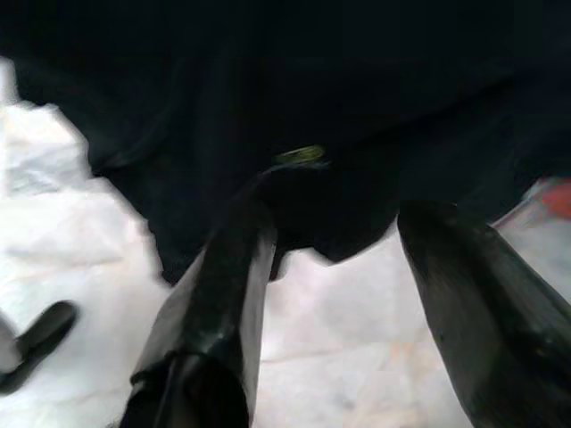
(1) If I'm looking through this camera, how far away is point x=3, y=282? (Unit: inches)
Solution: 29 in.
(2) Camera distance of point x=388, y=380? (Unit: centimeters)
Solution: 84 cm, roughly.
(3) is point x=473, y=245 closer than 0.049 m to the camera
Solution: No.
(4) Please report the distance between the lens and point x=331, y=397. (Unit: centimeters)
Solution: The depth is 80 cm.
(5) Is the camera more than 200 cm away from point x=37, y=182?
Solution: No.
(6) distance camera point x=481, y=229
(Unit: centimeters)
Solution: Roughly 7 cm from the viewpoint.
